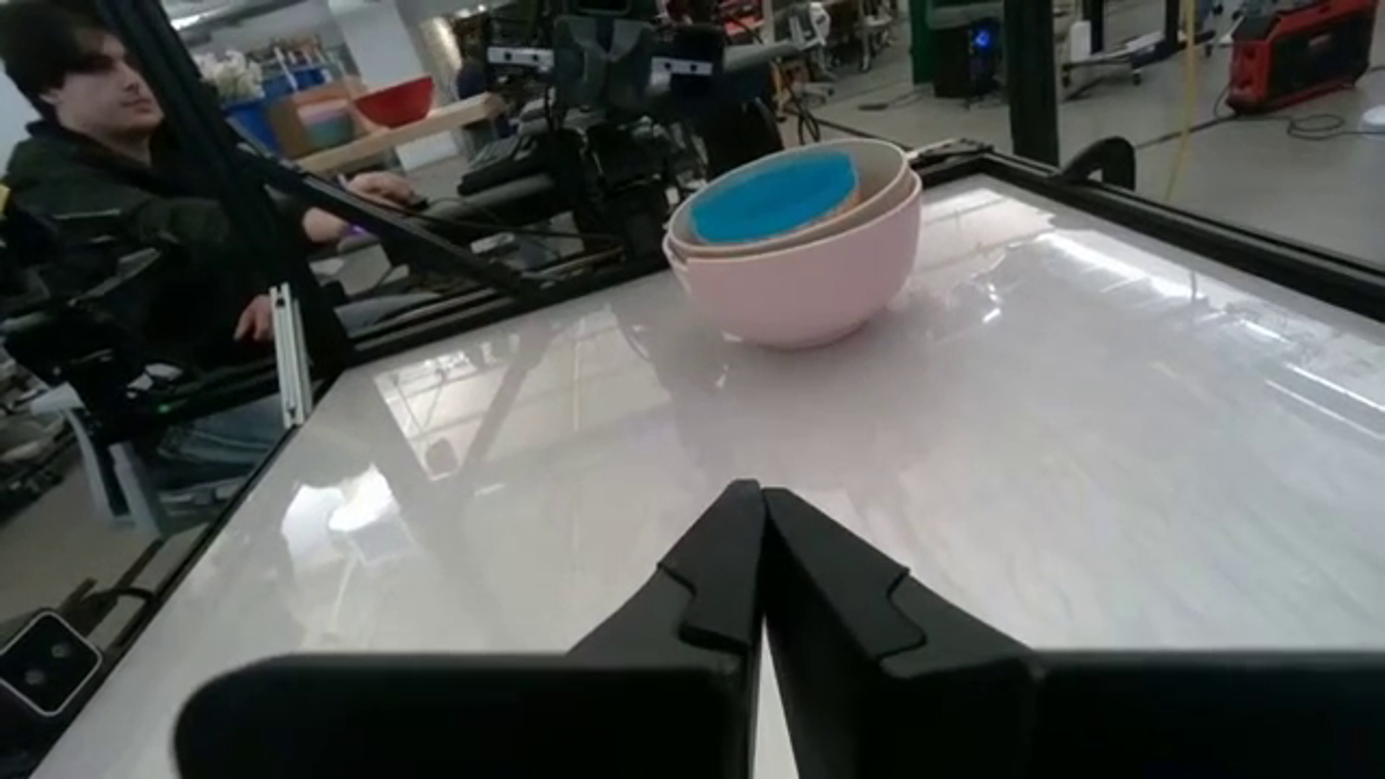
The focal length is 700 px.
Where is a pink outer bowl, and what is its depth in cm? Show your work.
Pixel: (795, 284)
Edge pixels: (694, 304), (916, 248)
Apparent span = √((916 − 694)² + (304 − 248)²) = 229 px
Physical span ≈ 14.9 cm
Distance from the camera = focal length × physical span / apparent span = 700 × 14.9 / 229 = 45.5 cm
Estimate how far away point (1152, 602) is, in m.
0.250
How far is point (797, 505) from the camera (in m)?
0.094
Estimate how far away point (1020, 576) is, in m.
0.275
